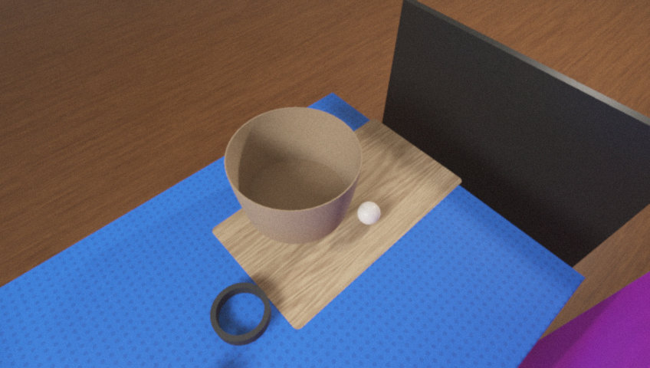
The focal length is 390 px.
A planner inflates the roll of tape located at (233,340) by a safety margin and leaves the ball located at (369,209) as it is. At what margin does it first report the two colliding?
Approximately 21.7 cm
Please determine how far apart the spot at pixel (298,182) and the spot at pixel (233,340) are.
Approximately 32.6 cm
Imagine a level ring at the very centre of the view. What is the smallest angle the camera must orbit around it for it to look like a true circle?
Approximately 37 deg
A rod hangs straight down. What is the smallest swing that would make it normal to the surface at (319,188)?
Approximately 0 deg
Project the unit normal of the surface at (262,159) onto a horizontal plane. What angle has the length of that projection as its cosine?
Approximately 9 deg
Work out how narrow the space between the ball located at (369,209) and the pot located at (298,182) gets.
Approximately 1.7 cm
